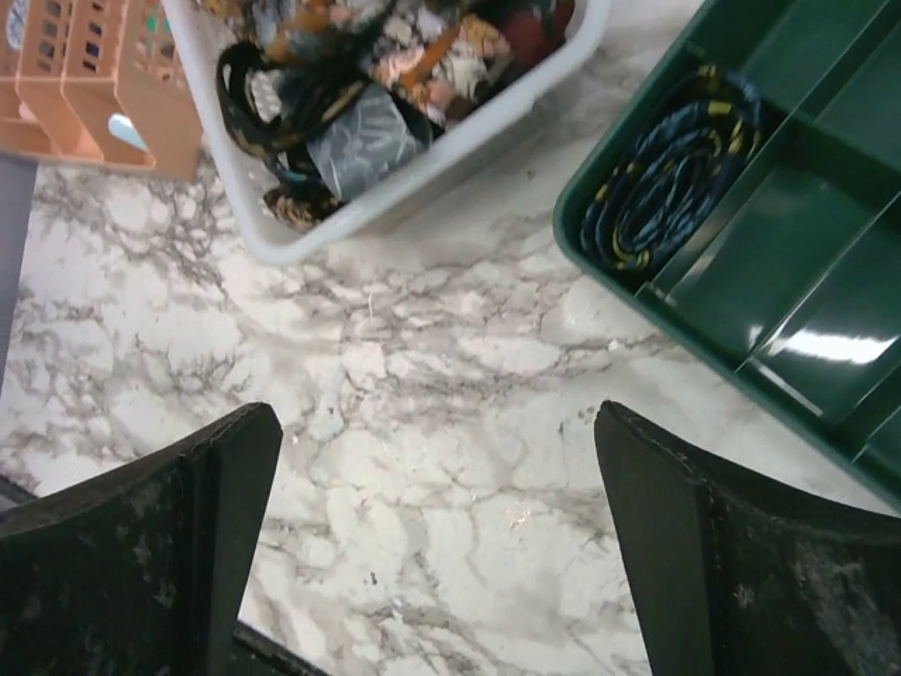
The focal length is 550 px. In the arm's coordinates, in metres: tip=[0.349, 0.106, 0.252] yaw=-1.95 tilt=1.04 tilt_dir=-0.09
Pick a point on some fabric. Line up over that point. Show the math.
Fabric: at (668, 182)
Spot straight below the gripper: (608, 402)
Offset right in the image ≈ 0.049 m
Offset up in the image ≈ 0.117 m
Image right, in the arm's axes = (cos(yaw), sin(yaw)) = (cos(-1.95), sin(-1.95)) = (-0.370, -0.929)
Image up, in the arm's axes = (-sin(yaw), cos(yaw)) = (0.929, -0.370)
Move = offset right * image right + offset up * image up = 0.049 * (-0.370, -0.929) + 0.117 * (0.929, -0.370) = (0.091, -0.089) m
Target = tip + move = (0.349, 0.106) + (0.091, -0.089) = (0.440, 0.017) m
Length of the move = sqrt(0.091^2 + (-0.089)^2) = 0.127 m
Lined up already (within 0.02 m)? 0.127 >= 0.02, so no
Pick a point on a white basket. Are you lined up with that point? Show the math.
White basket: at (480, 137)
Spot straight below the gripper: (608, 402)
Offset right in the image ≈ -0.039 m
Offset up in the image ≈ 0.143 m
Image right, in the arm's axes = (cos(yaw), sin(yaw)) = (cos(-1.95), sin(-1.95)) = (-0.370, -0.929)
Image up, in the arm's axes = (-sin(yaw), cos(yaw)) = (0.929, -0.370)
Move = offset right * image right + offset up * image up = -0.039 * (-0.370, -0.929) + 0.143 * (0.929, -0.370) = (0.147, -0.017) m
Target = tip + move = (0.349, 0.106) + (0.147, -0.017) = (0.496, 0.089) m
Length of the move = sqrt(0.147^2 + (-0.017)^2) = 0.148 m
Lined up (within 0.02 m)? 0.148 >= 0.02, so no
